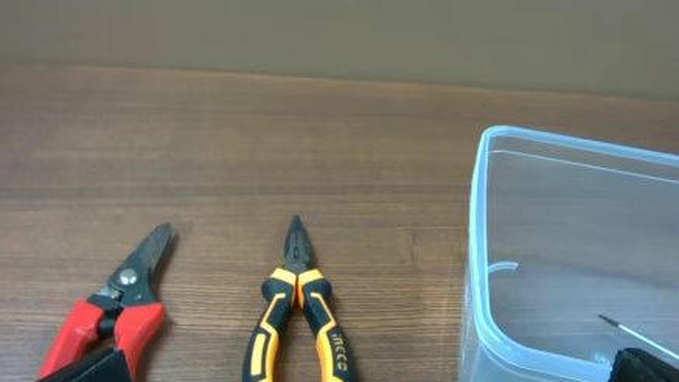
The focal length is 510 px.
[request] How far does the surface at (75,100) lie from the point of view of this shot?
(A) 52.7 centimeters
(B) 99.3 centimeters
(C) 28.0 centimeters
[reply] A
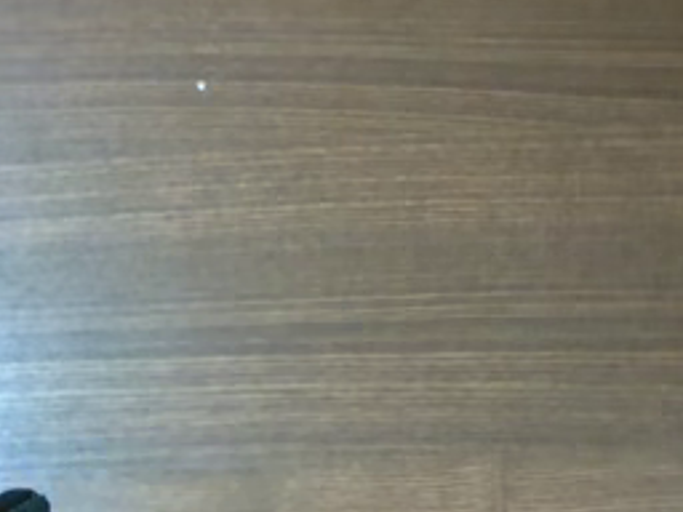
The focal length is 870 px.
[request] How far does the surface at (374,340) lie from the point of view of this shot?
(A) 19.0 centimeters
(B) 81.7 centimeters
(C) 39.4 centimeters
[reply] C
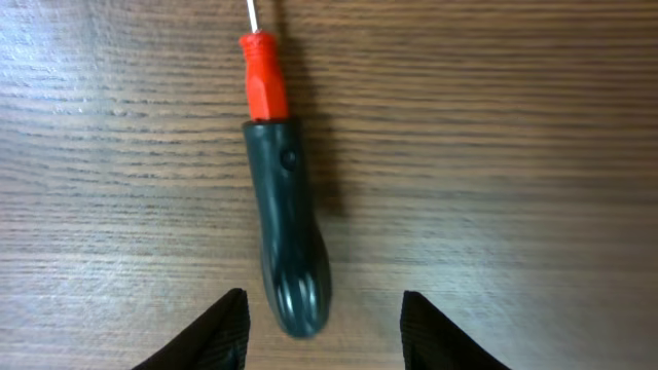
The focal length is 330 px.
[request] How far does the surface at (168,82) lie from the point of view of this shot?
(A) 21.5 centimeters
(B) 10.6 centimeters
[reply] B
